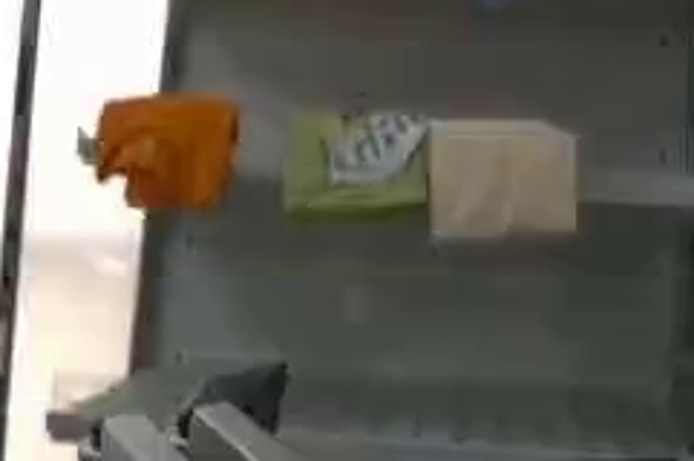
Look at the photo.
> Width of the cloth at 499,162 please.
0.19 meters.
